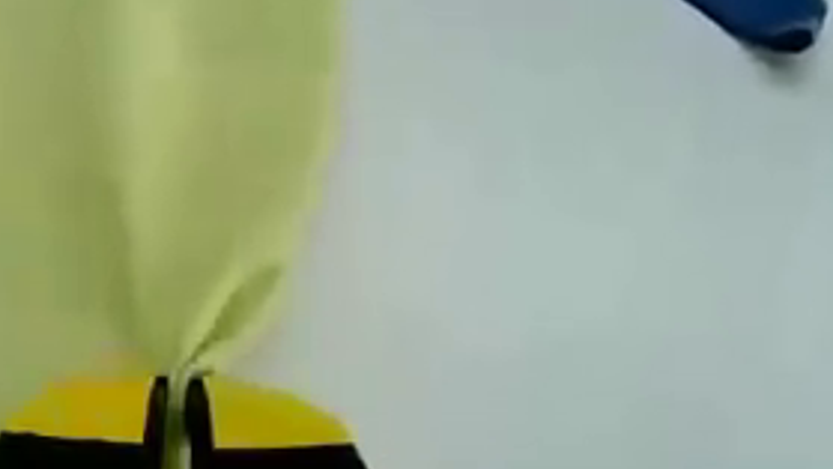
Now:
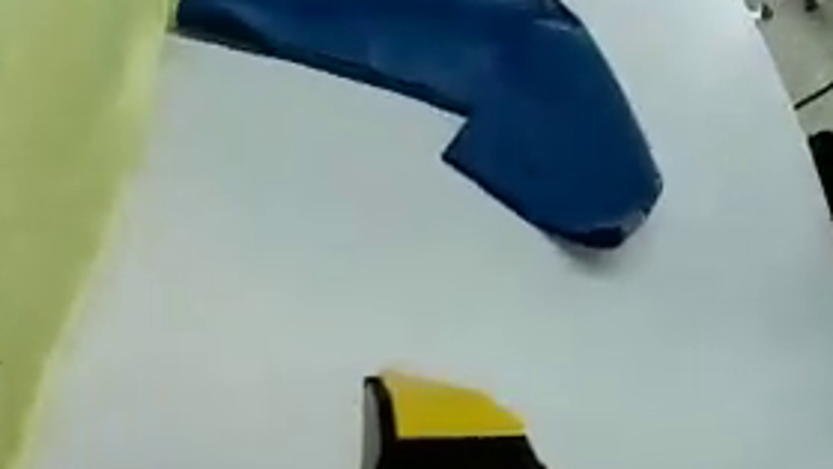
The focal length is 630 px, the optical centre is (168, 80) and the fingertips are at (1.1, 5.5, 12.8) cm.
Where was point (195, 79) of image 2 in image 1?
out of view
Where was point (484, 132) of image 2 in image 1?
out of view
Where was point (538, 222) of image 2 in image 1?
[730, 26]
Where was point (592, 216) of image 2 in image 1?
[779, 19]
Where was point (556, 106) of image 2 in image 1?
out of view
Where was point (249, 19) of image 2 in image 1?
out of view
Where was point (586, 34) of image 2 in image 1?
out of view
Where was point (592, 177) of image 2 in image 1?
out of view
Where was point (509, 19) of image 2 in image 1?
out of view
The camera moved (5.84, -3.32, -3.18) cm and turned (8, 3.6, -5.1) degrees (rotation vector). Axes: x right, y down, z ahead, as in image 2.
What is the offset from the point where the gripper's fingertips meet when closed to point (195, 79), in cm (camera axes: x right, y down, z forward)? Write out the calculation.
Match in image 1: out of view, so can't triangulate
Depth by eye ~ 26.0 cm
Right of the camera = (x - centre x) * depth / focal length = (195 - 168) * 26.0 / 630 = 1.1 cm
Down from the camera = (y - centre y) * depth / focal length = (79 - 80) * 26.0 / 630 = 0.0 cm
Offset = (right, down, depth) - fingertips = (1.1, 0.0, 26.0) - (1.1, 5.5, 12.8) = (0.0, -5.5, 13.2) cm
Between the fingers? no
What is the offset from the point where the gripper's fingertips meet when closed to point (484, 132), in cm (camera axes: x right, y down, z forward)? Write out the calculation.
Match in image 1: out of view, so can't triangulate
Depth by eye ~ 23.7 cm
Right of the camera ~ 13.1 cm
Down from the camera ~ 2.1 cm
Offset = (right, down, depth) - fingertips = (13.1, 2.1, 23.7) - (1.1, 5.5, 12.8) = (12.0, -3.4, 10.9) cm
Between the fingers? no
